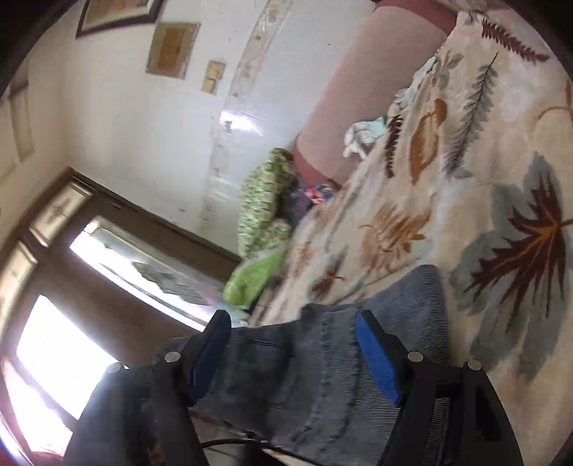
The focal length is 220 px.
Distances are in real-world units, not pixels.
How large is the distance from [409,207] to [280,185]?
63.3 cm

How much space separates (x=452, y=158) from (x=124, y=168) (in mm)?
1791

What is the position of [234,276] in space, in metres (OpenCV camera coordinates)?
(-0.236, 0.097, 0.902)

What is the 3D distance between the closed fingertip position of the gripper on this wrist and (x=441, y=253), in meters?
0.14

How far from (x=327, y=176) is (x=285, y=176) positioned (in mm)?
215

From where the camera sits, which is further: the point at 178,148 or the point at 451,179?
the point at 178,148

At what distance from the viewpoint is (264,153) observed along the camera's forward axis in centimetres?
99.8

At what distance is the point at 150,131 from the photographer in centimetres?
97.7

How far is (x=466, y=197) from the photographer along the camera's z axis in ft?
0.44

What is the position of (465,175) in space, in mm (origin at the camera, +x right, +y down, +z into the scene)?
(158, -70, 143)

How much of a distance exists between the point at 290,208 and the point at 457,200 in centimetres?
76.8

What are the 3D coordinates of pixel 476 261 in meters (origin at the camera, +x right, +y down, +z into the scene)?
(0.137, 0.006, 0.119)

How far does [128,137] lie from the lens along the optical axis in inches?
39.27

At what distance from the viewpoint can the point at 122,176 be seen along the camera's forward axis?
124.7cm

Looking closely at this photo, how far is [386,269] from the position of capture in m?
0.25

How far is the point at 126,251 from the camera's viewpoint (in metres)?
1.19

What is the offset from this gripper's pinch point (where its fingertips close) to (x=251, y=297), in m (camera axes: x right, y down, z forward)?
(-0.166, 0.151, 0.782)

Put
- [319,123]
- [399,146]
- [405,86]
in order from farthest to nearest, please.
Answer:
1. [319,123]
2. [405,86]
3. [399,146]

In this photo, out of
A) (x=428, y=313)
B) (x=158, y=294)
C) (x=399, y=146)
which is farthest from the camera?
(x=158, y=294)

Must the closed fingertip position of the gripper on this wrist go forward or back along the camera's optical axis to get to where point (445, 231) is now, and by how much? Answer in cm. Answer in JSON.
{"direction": "forward", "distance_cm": 2.5}

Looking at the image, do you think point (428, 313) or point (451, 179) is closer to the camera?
point (428, 313)

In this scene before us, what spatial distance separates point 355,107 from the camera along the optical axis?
1.647 ft

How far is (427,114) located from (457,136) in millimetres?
135

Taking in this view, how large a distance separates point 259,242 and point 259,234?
0.03 meters

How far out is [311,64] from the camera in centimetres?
62.9

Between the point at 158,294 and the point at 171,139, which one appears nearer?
the point at 171,139

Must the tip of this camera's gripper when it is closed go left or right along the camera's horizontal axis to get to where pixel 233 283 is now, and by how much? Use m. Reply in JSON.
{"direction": "left", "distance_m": 0.241}
